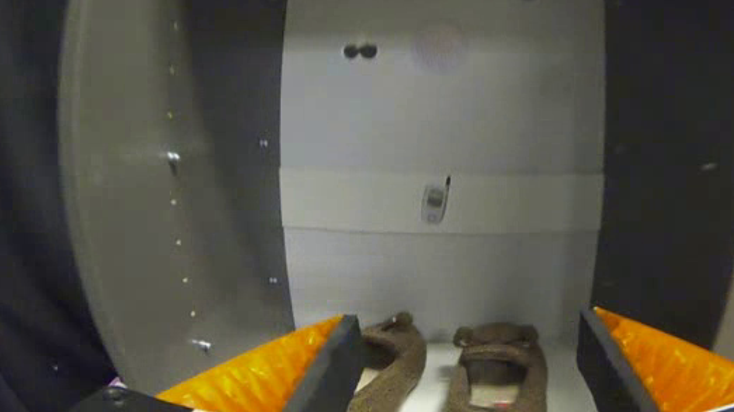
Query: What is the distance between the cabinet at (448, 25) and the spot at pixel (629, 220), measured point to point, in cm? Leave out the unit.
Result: 27
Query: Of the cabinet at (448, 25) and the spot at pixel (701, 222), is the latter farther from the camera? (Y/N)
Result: N.
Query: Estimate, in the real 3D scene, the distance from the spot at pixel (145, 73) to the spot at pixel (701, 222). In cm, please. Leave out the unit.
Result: 36
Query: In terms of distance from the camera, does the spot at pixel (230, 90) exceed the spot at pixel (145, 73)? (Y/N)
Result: Y.
